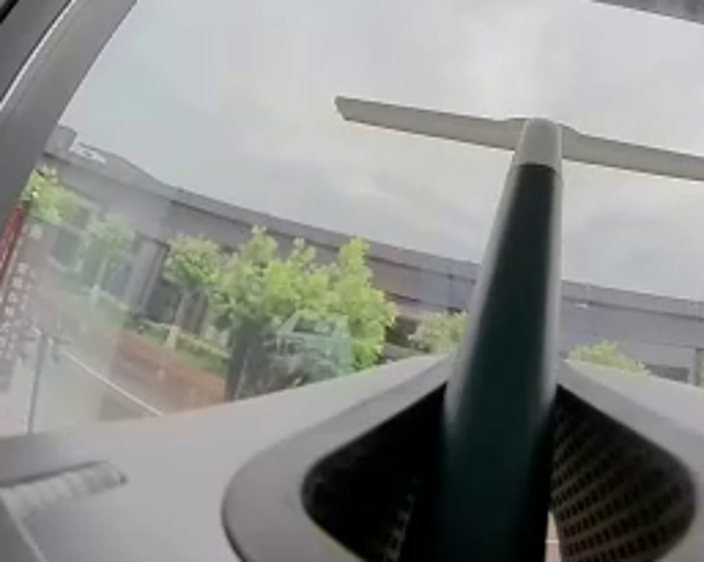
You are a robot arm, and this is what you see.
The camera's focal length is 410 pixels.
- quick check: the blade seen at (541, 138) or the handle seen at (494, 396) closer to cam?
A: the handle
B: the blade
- A
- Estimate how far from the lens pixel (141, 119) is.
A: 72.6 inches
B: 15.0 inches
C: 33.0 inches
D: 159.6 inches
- B
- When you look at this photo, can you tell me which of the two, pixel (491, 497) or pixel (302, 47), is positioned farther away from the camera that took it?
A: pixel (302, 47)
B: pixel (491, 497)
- A
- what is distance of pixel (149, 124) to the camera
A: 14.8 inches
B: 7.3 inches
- A
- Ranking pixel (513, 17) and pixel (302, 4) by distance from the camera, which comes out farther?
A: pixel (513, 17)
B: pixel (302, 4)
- B
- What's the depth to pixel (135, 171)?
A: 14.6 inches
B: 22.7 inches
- A
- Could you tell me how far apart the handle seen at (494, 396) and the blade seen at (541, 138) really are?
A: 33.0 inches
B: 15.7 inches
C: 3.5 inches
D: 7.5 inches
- C
